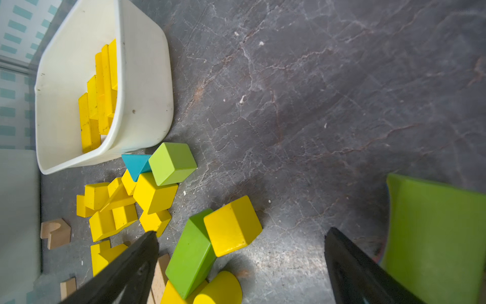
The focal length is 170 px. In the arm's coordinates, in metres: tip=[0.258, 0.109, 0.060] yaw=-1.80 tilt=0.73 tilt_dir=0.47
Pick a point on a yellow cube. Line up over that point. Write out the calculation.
Yellow cube: pixel (232, 225)
Spot straight below the gripper: (271, 217)
Offset right in the image ~ -0.018 m
Offset up in the image ~ 0.000 m
Image right, in the arm's axes = (cos(yaw), sin(yaw)) = (cos(-1.80), sin(-1.80)) = (-0.227, -0.974)
Image up, in the arm's axes = (-sin(yaw), cos(yaw)) = (0.974, -0.227)
Move = offset right * image right + offset up * image up = -0.018 * (-0.227, -0.974) + 0.000 * (0.974, -0.227) = (0.004, 0.018) m
New position = tip + move = (0.258, 0.109) + (0.004, 0.018) = (0.262, 0.127) m
Distance to move = sqrt(0.004**2 + 0.018**2) = 0.018 m
Lined up to begin with (within 0.02 m)? 0.018 < 0.02, so yes
